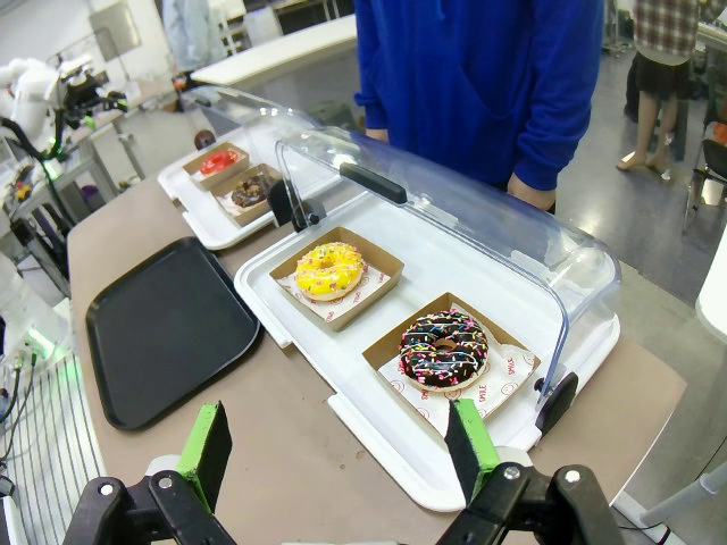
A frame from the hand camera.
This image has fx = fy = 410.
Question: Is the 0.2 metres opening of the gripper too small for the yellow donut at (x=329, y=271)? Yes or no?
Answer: no

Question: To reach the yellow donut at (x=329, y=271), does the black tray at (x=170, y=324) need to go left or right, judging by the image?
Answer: right

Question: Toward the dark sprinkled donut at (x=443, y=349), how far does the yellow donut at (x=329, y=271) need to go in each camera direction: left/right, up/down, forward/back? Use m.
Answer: 0.128 to the right, 0.083 down, 0.118 back

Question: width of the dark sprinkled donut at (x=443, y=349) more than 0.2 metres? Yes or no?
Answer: no

